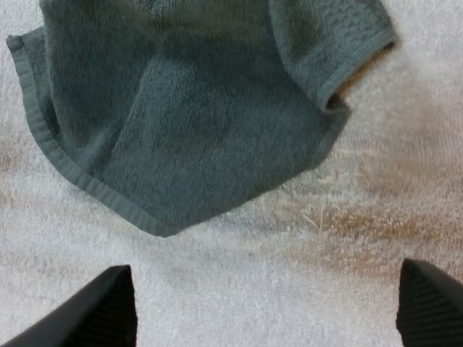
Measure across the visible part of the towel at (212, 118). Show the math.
Actual span: about 26.4 cm
Edge pixels: (27, 118), (347, 118)
Span in the image = 347 - 27 = 320 px
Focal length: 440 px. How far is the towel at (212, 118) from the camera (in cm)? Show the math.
Depth = focal length * actual span / span in the image = 440 * 26.4 / 320 = 36.3 cm
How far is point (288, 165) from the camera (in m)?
0.320
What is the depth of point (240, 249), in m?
0.326
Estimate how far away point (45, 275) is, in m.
0.366
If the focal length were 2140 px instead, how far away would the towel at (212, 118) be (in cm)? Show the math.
Depth = focal length * actual span / span in the image = 2140 * 26.4 / 320 = 176.6 cm
